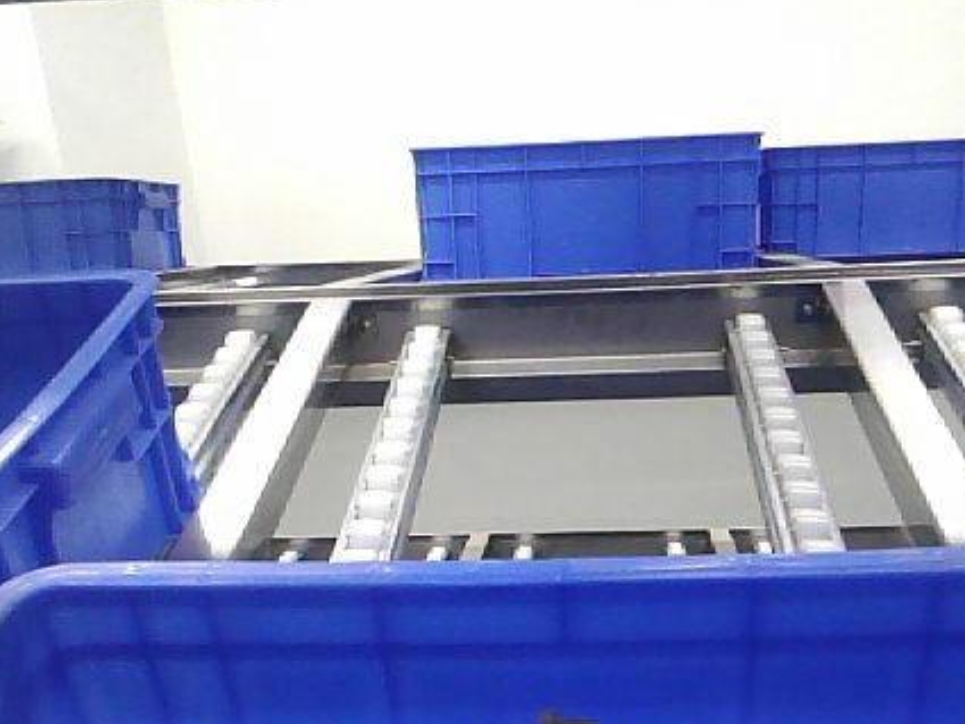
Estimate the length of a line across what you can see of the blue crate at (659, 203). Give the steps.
Actual span ≈ 41.9 cm
Edges: (422, 216), (757, 200)
Apparent span = √((757 - 422)² + (216 - 200)²) = 335 px
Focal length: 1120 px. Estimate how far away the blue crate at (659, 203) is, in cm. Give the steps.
Distance = focal length · actual span / apparent span = 1120 · 41.9 / 335 = 140.1 cm
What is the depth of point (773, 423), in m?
0.854
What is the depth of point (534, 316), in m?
1.066
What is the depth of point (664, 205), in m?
1.397
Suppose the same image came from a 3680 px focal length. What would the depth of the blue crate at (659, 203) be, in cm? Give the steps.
Distance = focal length · actual span / apparent span = 3680 · 41.9 / 335 = 460.3 cm
